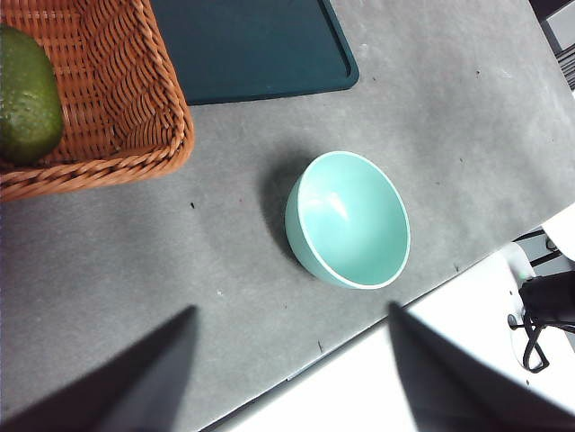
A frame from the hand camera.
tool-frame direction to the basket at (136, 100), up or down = up
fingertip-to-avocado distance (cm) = 20.5
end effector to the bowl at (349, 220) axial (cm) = 26.9
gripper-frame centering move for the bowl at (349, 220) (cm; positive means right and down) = (5.4, 7.3)
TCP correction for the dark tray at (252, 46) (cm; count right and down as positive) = (-4.2, -8.7)
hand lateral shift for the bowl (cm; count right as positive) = 5.4
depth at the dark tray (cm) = 40.8
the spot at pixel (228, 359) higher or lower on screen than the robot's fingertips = lower
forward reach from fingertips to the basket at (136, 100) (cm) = 19.1
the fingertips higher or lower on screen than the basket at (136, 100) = lower
